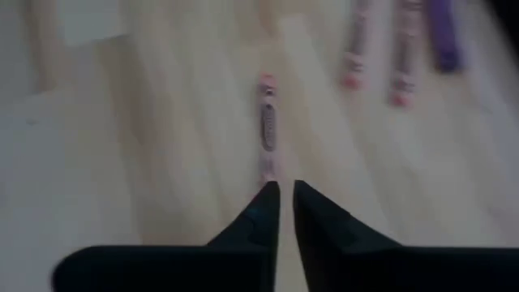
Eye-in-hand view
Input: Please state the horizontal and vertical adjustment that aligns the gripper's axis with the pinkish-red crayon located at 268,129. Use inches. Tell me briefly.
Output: 0.3 inches to the left and 0.2 inches up.
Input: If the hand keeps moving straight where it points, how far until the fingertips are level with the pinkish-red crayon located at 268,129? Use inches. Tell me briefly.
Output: 2.7 inches along the approach axis.
